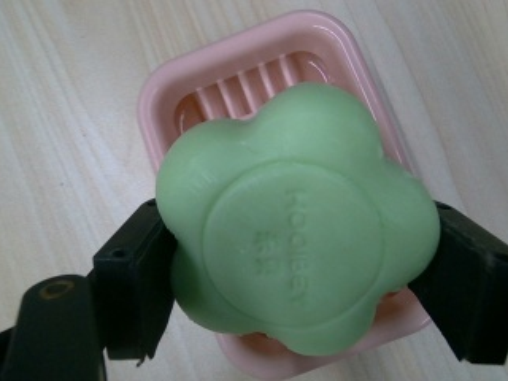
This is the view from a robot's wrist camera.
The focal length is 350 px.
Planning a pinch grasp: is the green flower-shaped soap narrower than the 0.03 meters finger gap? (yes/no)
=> no
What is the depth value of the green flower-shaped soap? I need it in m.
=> 0.068
